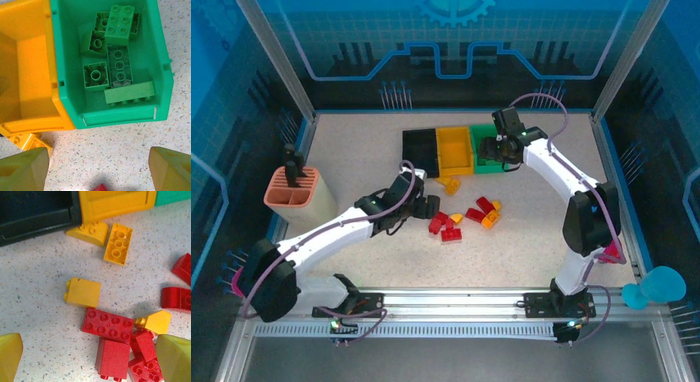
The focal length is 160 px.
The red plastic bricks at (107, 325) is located 11 cm from the end effector's fingertips.
